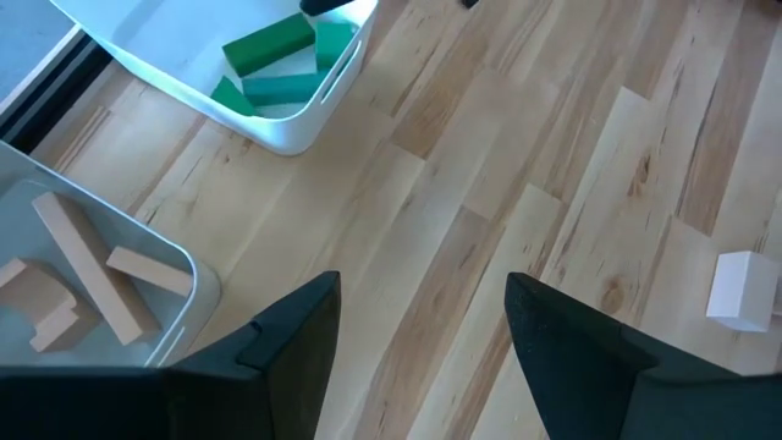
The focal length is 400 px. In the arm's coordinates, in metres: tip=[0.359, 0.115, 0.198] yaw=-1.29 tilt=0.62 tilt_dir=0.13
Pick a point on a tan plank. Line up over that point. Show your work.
Tan plank: pixel (723, 124)
Going straight down, the gripper lands at: (378, 317)
Error right in the image ≈ 0.343 m
Error up in the image ≈ 0.188 m
Image right, in the arm's axes = (cos(yaw), sin(yaw)) = (cos(-1.29), sin(-1.29)) = (0.277, -0.961)
Image up, in the arm's axes = (-sin(yaw), cos(yaw)) = (0.961, 0.277)
Move = error right · image right + error up · image up = 0.343 · (0.277, -0.961) + 0.188 · (0.961, 0.277) = (0.276, -0.278) m
Target = tip + move = (0.359, 0.115) + (0.276, -0.278) = (0.635, -0.163) m
Distance to move = √(0.276² + (-0.278)²) = 0.392 m
Lined up before the move (within 0.02 m)? 0.392 ≥ 0.02, so no
